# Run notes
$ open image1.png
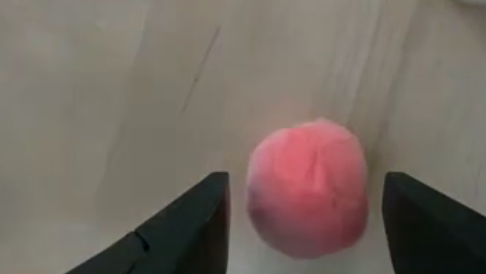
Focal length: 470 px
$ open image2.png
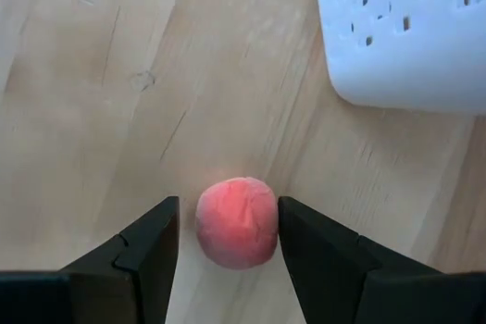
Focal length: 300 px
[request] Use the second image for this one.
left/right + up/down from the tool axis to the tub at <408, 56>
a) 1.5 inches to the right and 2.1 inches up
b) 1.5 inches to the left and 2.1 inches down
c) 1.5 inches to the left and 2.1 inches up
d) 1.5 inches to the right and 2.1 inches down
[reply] a) 1.5 inches to the right and 2.1 inches up
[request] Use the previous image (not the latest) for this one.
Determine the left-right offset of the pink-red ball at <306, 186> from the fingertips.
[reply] 0.1 inches to the left.
